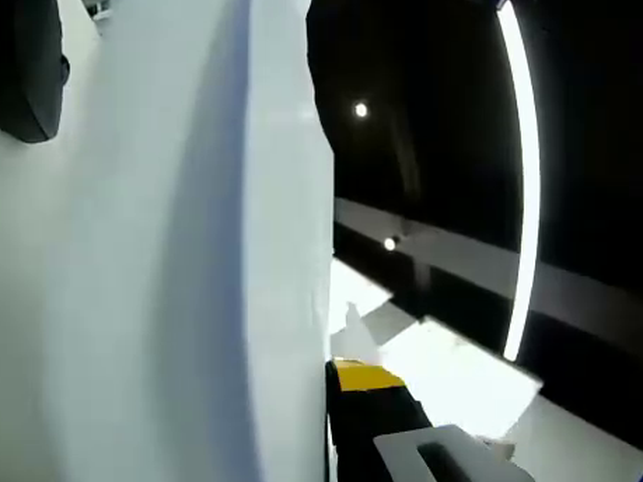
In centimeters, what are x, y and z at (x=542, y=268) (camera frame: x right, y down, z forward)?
(179.9, 25.5, 190.6)

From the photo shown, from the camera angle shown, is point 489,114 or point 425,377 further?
point 425,377

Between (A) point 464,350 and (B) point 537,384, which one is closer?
(B) point 537,384

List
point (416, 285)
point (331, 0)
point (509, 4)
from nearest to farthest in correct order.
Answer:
point (509, 4)
point (331, 0)
point (416, 285)

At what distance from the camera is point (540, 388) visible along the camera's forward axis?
6.453 feet

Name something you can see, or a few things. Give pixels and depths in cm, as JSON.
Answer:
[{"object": "long ceiling light strip", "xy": [527, 178], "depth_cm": 149.3}]

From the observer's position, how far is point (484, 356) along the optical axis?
2.63 m

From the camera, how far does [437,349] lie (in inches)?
116.44

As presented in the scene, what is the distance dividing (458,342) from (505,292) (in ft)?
2.90

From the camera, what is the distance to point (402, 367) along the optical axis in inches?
113.81

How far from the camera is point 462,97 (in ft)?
6.63

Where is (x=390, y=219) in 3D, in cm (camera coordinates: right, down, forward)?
(84.0, -26.0, 354.2)

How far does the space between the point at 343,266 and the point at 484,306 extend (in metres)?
2.72

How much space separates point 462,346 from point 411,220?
1.56 metres

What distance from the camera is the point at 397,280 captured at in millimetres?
4094

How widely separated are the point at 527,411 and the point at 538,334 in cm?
72.9

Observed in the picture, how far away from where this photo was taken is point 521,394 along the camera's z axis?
2020 mm

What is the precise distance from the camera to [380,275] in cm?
445.5
